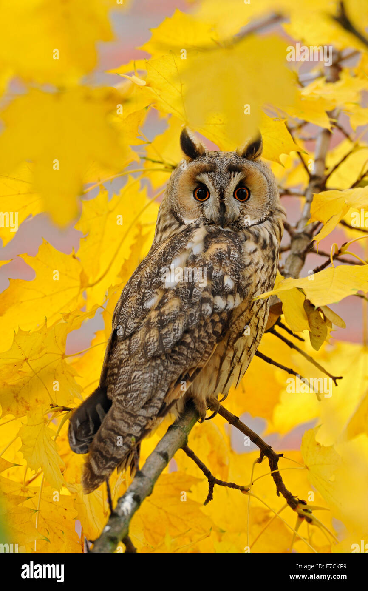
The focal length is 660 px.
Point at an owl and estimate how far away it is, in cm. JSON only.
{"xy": [186, 304], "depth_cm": 54.0}
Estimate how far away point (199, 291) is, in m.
0.542
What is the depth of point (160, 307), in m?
0.543
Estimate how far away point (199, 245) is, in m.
0.574
